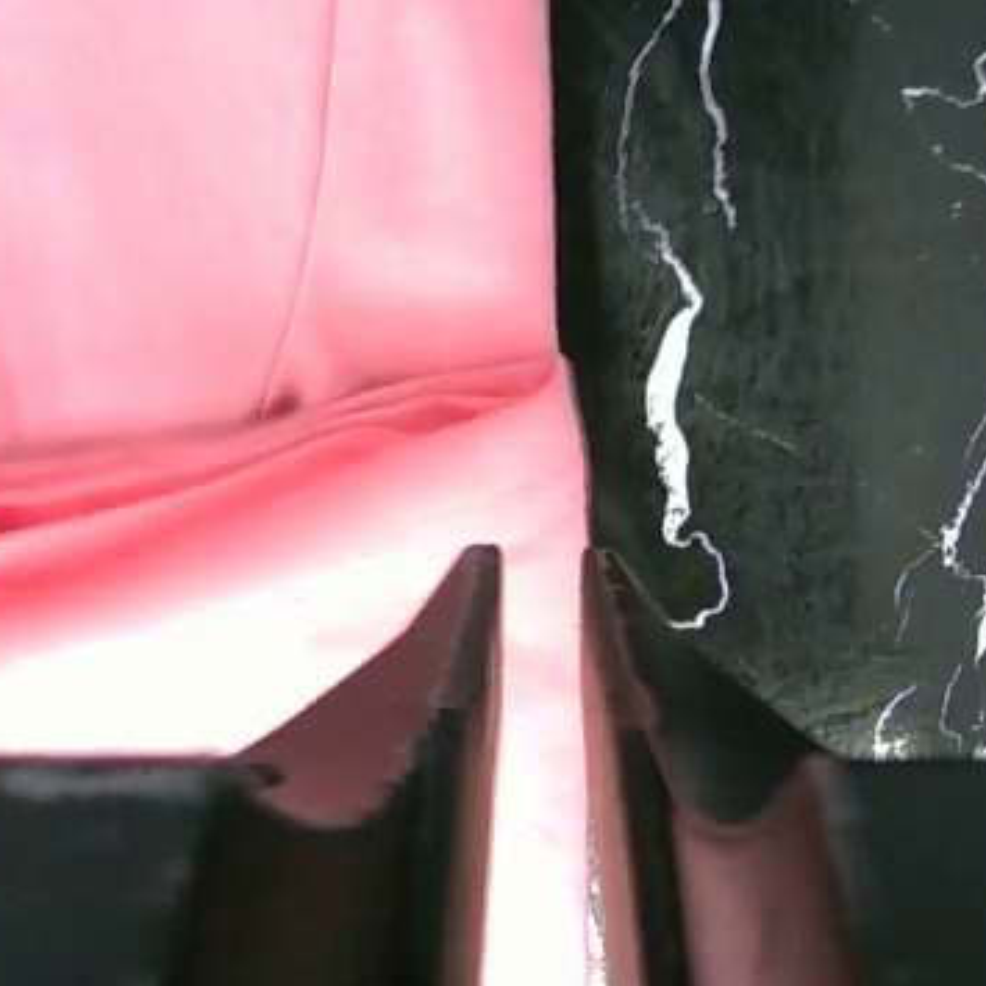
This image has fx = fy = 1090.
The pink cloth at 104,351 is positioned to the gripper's left.
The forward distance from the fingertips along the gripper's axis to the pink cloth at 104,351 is 35 millimeters.
